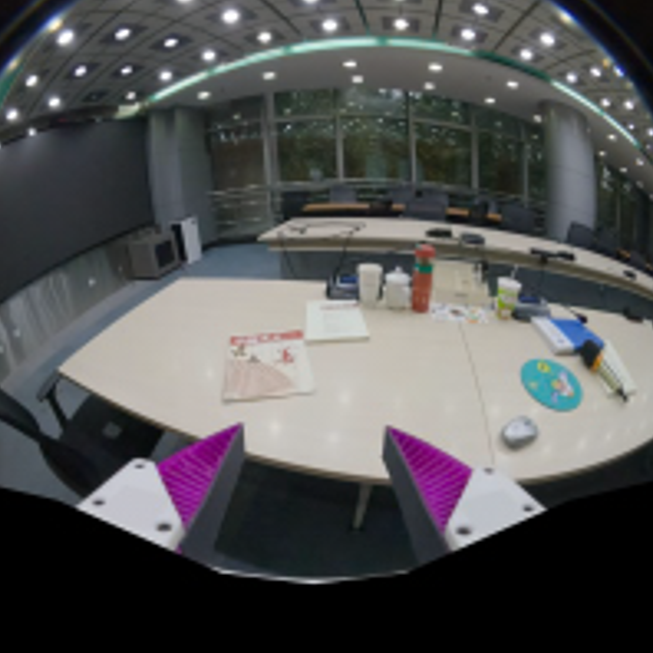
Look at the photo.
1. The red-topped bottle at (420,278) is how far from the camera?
Roughly 90.5 centimeters
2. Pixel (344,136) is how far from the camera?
Roughly 451.6 centimeters
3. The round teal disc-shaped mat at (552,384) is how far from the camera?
Roughly 57.5 centimeters
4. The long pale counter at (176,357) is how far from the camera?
Roughly 76.5 centimeters
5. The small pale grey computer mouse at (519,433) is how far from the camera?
Roughly 44.0 centimeters
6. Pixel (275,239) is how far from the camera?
Roughly 216.6 centimeters
